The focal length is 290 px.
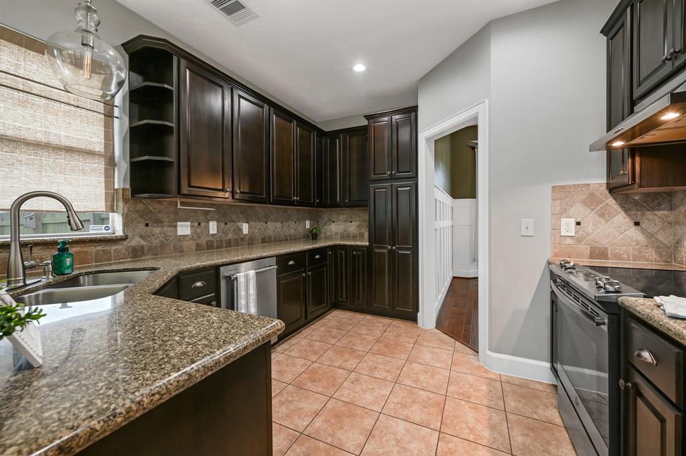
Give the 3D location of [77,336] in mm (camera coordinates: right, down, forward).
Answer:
(-692, 283, 744)

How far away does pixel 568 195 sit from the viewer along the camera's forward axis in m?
2.10

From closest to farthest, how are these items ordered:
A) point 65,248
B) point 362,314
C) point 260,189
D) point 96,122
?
point 65,248 < point 96,122 < point 260,189 < point 362,314

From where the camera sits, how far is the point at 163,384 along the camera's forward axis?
52 cm

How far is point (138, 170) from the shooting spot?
88.7 inches

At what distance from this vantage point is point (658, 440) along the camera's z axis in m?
0.96

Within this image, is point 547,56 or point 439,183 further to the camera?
point 439,183

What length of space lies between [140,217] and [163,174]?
402 mm

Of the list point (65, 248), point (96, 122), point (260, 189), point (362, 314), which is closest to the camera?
point (65, 248)

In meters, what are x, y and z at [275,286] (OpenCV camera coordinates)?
(-0.67, 0.57, 2.79)

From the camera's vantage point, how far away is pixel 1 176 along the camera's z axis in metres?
1.66

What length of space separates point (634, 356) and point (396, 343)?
6.50 ft

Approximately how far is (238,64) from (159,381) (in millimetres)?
3234

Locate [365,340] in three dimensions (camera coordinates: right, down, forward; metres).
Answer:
(0.23, 1.16, 2.94)

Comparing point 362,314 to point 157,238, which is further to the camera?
point 362,314

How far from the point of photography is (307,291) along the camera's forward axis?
10.9 feet

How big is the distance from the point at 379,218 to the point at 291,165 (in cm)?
128

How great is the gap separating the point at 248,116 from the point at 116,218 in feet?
4.89

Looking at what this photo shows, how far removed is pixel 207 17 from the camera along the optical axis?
2.26m

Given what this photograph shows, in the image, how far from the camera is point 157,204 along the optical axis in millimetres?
2449

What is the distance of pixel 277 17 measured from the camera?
89.1 inches

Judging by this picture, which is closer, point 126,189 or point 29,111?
point 29,111

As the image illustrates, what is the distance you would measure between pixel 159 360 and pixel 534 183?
8.28 ft
